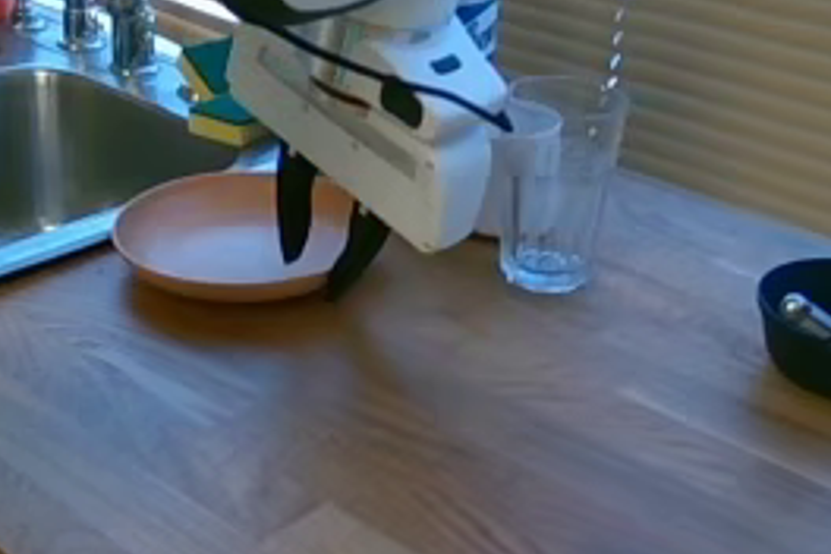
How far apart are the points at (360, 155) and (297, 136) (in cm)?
5.6
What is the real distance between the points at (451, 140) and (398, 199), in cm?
5.6
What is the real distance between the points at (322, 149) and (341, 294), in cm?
10.2
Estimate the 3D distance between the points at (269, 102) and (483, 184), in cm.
15.9
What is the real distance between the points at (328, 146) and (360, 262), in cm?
8.0
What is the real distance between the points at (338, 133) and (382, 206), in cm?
5.2
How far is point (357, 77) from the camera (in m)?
0.69
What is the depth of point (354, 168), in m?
0.75
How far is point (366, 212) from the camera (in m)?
0.77
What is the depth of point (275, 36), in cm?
75.6
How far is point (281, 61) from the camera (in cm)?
76.5
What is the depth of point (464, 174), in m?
0.70
